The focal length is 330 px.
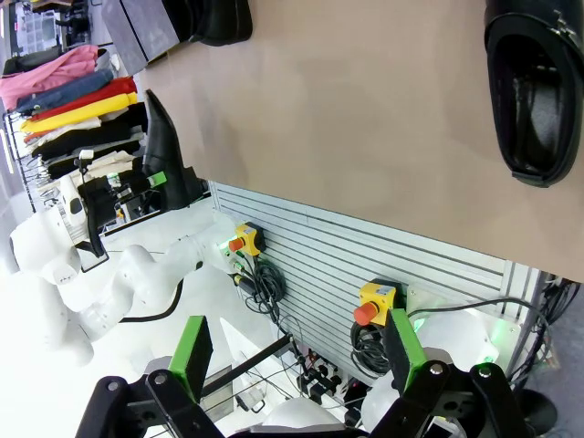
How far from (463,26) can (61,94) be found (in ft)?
6.498

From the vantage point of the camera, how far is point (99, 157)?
1816 millimetres

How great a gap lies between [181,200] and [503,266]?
63.2cm

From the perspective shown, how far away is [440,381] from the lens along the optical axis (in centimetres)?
8.5

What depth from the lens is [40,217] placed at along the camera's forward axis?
19.11 inches

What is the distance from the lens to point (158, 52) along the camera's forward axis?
0.652 metres

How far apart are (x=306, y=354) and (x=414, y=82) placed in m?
0.997

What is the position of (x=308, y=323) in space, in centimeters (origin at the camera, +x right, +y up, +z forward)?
(5.3, -30.9, 101.2)

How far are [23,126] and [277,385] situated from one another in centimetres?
190.2

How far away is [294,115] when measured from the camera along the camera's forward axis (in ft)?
1.639

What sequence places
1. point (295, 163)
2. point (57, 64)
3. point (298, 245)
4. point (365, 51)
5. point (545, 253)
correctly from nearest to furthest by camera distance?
point (545, 253)
point (365, 51)
point (295, 163)
point (298, 245)
point (57, 64)

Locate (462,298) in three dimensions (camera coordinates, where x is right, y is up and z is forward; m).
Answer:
(0.307, -0.133, 0.536)

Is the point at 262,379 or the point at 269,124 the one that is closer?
the point at 269,124

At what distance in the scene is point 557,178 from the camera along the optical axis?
192mm

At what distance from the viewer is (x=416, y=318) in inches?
23.79

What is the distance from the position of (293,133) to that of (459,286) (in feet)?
1.286

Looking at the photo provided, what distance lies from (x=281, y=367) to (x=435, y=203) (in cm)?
96.0

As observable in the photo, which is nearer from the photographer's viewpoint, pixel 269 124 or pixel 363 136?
pixel 363 136

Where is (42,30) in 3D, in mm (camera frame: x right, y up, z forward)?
(-3646, 2839, 3208)

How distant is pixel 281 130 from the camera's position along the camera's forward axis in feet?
1.763

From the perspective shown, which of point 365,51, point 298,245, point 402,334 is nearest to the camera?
point 402,334

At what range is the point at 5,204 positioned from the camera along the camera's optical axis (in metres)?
2.231
